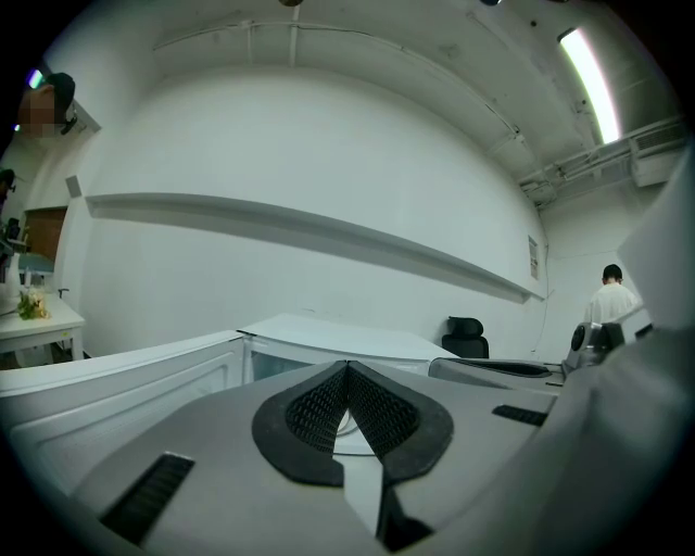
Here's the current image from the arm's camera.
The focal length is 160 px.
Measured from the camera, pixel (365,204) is 85.8 cm away.
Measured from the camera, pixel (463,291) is 118.9 cm away.
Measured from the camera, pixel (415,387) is 7.0 cm away.
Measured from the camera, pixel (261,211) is 80.0 cm away.
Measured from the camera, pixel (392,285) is 103.0 cm away.
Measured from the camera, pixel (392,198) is 90.2 cm away.
